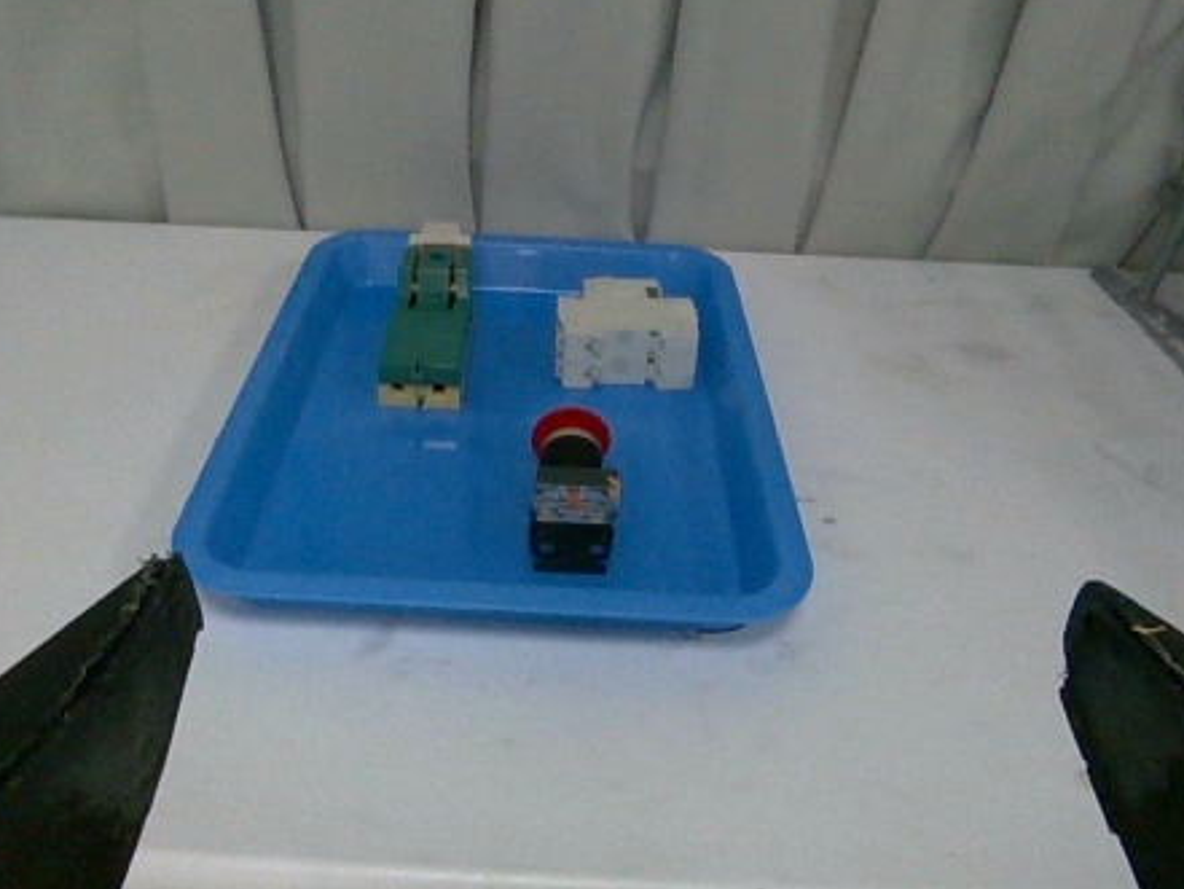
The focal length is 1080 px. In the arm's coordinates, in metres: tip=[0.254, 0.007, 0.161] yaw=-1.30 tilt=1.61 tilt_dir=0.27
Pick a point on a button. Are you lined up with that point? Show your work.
Button: pixel (573, 487)
Spot straight below the gripper: below the image
Error right in the image ~ 0.027 m
Error up in the image ~ 0.313 m
Image right, in the arm's axes = (cos(yaw), sin(yaw)) = (cos(-1.30), sin(-1.30)) = (0.267, -0.964)
Image up, in the arm's axes = (-sin(yaw), cos(yaw)) = (0.964, 0.267)
Move = error right * image right + error up * image up = 0.027 * (0.267, -0.964) + 0.313 * (0.964, 0.267) = (0.309, 0.058) m
New position = tip + move = (0.254, 0.007) + (0.309, 0.058) = (0.563, 0.065) m
Length of the move = sqrt(0.309**2 + 0.058**2) = 0.314 m
Lined up (within 0.02 m)? 0.314 >= 0.02, so no
